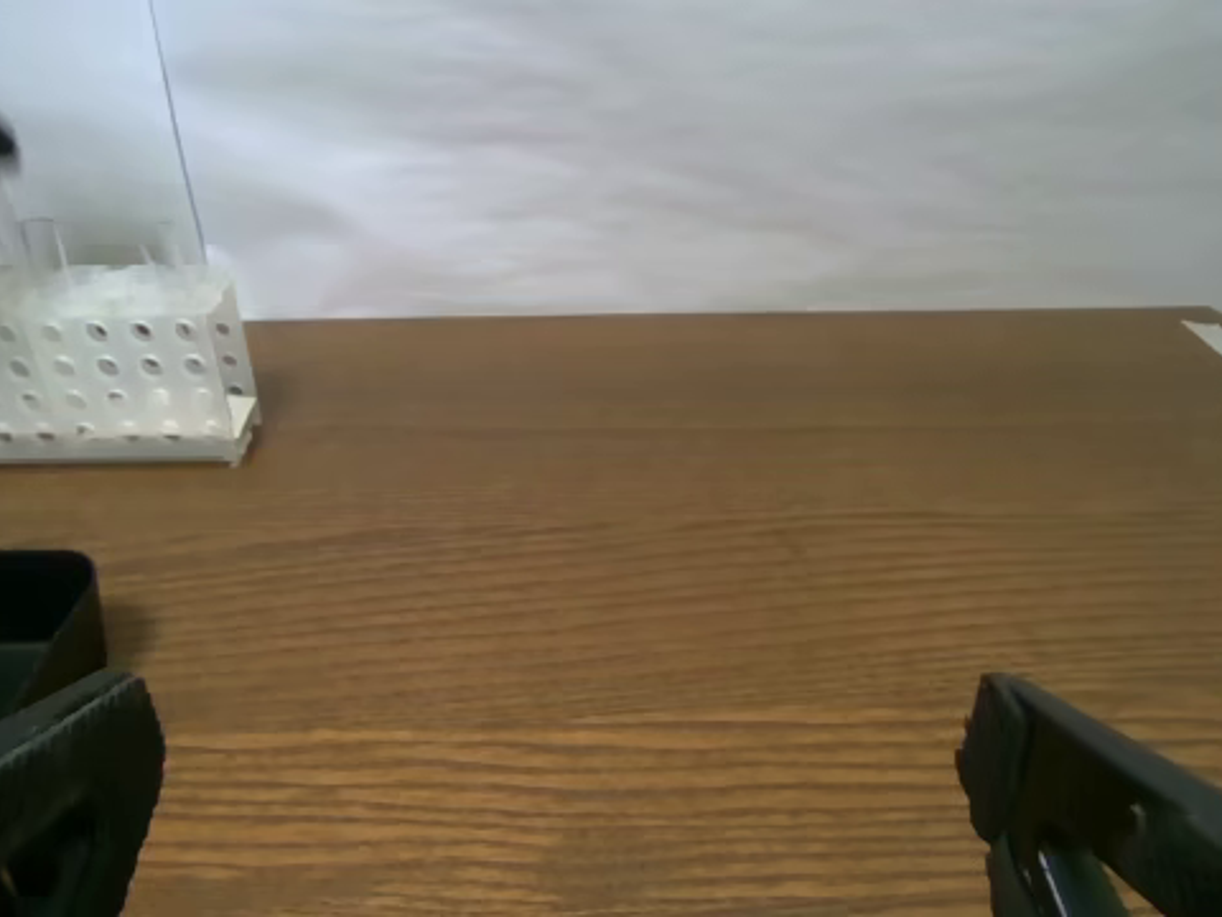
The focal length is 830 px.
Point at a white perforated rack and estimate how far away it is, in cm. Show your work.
Pixel: (80, 365)
Edge pixels: (49, 274), (52, 462)
Span in the image = √((52 − 49)² + (462 − 274)²) = 188 px
Physical span ≈ 10.0 cm
Distance from the camera = focal length × physical span ÷ span in the image = 830 × 10.0 ÷ 188 = 44.1 cm
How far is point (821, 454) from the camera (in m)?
0.467
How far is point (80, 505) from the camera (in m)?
0.417
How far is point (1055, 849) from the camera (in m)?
0.079
